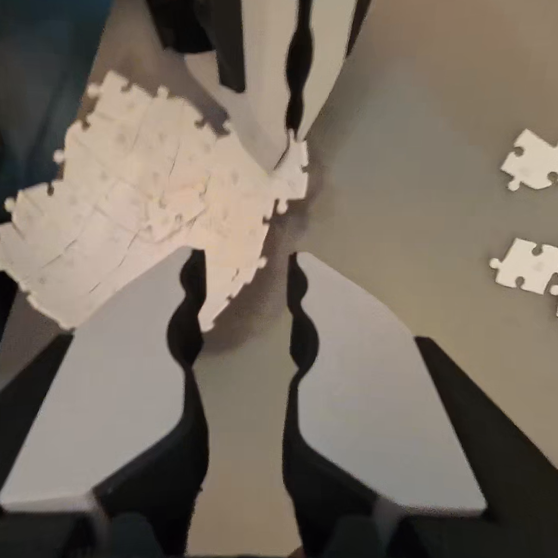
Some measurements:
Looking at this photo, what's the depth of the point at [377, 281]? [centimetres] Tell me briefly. About 27.1 cm from the camera.
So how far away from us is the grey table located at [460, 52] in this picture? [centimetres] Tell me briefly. Approximately 24.8 cm.
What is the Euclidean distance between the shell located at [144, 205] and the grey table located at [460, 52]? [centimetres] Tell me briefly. About 19.0 cm, straight-line.
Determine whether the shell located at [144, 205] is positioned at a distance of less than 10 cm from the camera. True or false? False.
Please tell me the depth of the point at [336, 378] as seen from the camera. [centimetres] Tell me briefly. 8.3 cm, roughly.
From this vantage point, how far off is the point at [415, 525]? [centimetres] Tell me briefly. Estimated at 6.1 cm.
